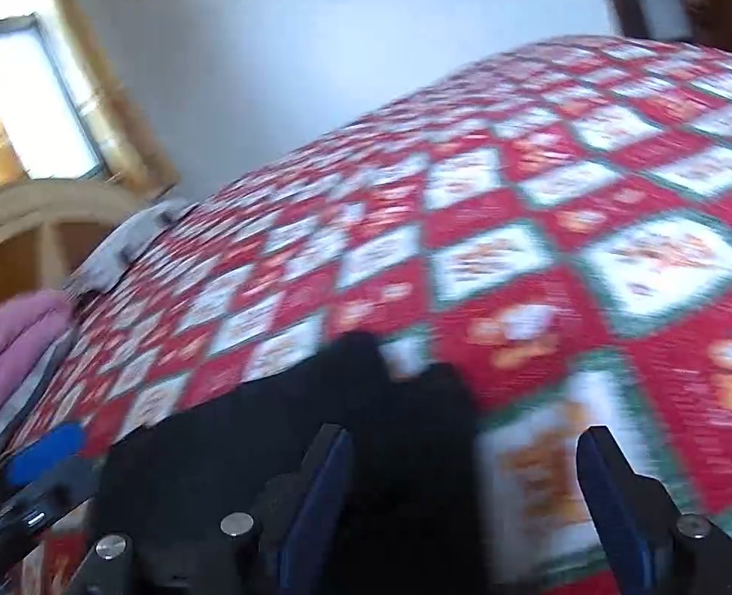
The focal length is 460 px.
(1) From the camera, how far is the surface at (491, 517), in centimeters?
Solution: 16 centimeters
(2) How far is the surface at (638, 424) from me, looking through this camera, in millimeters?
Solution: 148 millimeters
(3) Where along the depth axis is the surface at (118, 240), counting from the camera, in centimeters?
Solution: 129 centimeters
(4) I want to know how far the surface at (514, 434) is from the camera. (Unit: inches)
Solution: 7 inches
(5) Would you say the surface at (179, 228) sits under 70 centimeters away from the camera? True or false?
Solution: False
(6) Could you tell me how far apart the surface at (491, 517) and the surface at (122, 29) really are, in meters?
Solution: 2.94 meters
